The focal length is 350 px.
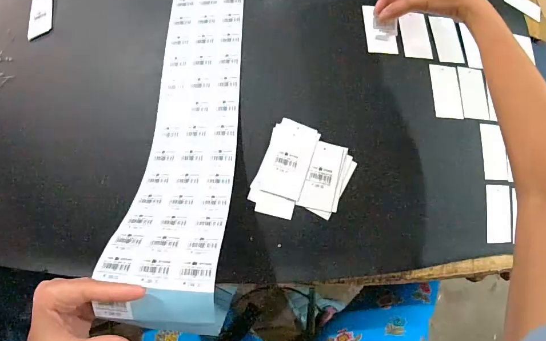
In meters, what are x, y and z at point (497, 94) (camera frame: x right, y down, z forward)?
(0.222, -0.078, 0.290)

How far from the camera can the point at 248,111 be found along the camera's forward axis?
0.396 m

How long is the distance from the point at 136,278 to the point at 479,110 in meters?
0.436

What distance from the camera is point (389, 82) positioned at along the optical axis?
0.406 meters

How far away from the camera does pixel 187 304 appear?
23.3 centimetres

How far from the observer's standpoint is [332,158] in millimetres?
383

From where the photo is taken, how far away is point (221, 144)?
0.377 metres

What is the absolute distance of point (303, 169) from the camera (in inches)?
15.00

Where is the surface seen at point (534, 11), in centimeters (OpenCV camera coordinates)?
(43.4, -27.2, 41.8)

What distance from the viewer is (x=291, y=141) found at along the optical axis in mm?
383

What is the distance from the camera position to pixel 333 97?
401mm

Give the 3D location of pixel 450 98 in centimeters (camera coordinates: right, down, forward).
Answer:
(22.7, -9.4, 40.1)

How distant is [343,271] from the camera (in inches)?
14.57
